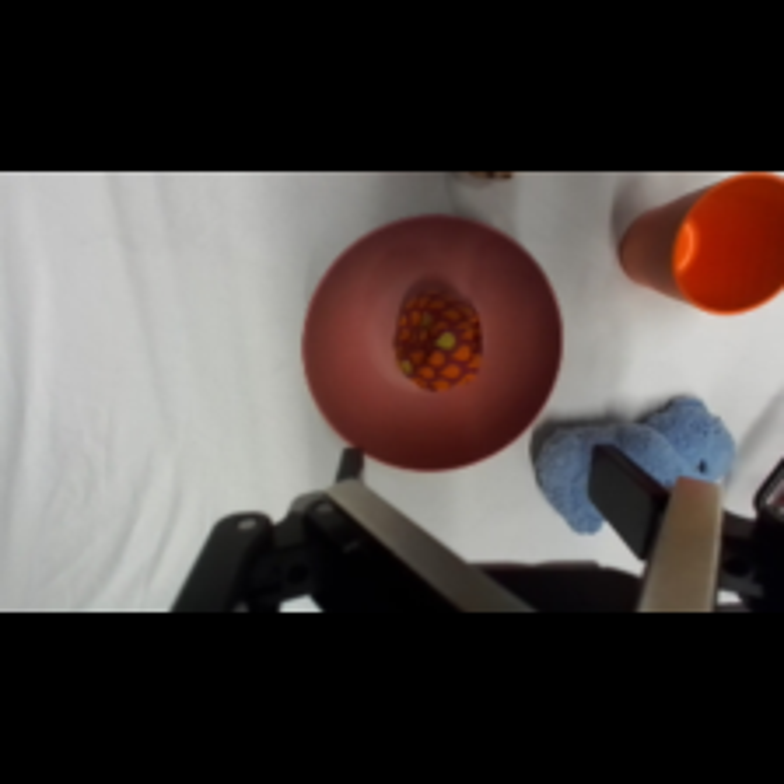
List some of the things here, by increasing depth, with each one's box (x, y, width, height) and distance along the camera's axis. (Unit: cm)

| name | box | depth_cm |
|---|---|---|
| orange patterned ball | [396, 294, 87, 98] | 28.9 |
| orange cup | [620, 172, 164, 143] | 29.3 |
| blue plush toy | [536, 399, 199, 137] | 31.2 |
| red bowl | [304, 217, 260, 255] | 32.0 |

